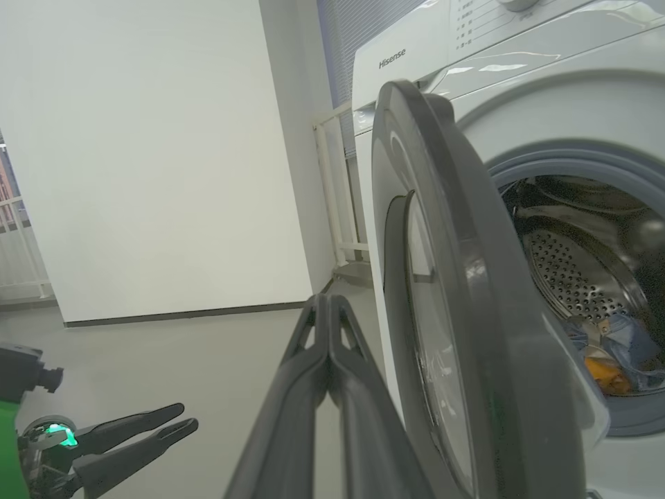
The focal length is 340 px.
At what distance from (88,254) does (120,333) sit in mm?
534

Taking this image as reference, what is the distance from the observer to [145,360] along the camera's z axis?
1472 mm

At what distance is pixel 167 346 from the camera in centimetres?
158.9

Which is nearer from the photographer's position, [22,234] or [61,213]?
[61,213]

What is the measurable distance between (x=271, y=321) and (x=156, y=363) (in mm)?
543

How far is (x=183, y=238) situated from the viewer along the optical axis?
180.8cm

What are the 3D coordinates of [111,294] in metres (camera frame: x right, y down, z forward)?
(-1.379, 0.280, 2.020)

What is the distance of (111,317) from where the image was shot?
205.9 cm

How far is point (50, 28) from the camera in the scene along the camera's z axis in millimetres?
1643

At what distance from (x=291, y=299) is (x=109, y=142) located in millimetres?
1307

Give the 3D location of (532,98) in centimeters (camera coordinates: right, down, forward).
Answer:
(17.9, -13.5, 30.3)

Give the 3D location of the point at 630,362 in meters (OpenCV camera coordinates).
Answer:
(0.339, 0.128, 0.384)

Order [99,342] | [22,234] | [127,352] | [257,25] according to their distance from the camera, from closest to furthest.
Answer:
[257,25] < [127,352] < [99,342] < [22,234]

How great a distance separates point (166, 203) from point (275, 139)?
0.703 meters

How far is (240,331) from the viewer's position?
5.303 feet

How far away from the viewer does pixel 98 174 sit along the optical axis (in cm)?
181.3

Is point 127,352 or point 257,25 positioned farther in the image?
point 127,352

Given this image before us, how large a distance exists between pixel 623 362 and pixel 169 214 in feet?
6.174

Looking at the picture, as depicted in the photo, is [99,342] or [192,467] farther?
[99,342]

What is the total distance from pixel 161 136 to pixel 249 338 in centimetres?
111.9

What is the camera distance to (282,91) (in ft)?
5.306

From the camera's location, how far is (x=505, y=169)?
1.120ft

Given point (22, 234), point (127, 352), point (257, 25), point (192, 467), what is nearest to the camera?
point (192, 467)
